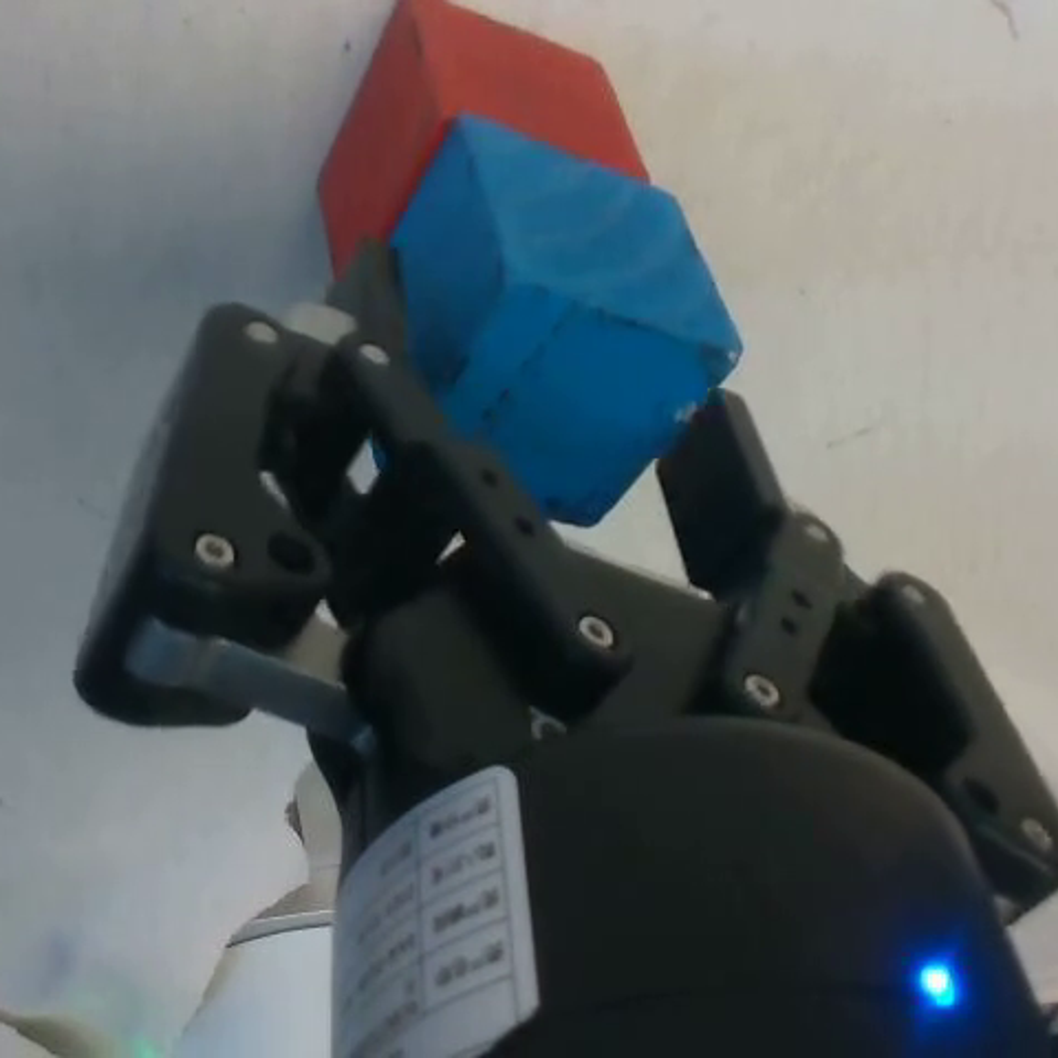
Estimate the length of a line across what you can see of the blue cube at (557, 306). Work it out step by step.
Physical size ~ 6.5 cm
Edge pixels: (424, 183), (683, 423)
Size in the image = sqrt((683 - 424)**2 + (423 - 183)**2) = 353 px
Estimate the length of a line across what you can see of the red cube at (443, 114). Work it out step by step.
Physical size ~ 6.0 cm
Edge pixels: (332, 148), (600, 67)
Size in the image = sqrt((600 - 332)**2 + (148 - 67)**2) = 280 px
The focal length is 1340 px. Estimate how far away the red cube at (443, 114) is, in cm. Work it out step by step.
Depth = focal length * physical size / size in the image = 1340 * 6.0 / 280 = 28.7 cm
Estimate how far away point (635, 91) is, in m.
0.305
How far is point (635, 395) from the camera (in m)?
0.235
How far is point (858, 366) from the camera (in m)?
0.378
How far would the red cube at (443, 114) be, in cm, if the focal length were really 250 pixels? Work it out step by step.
Depth = focal length * physical size / size in the image = 250 * 6.0 / 280 = 5.4 cm
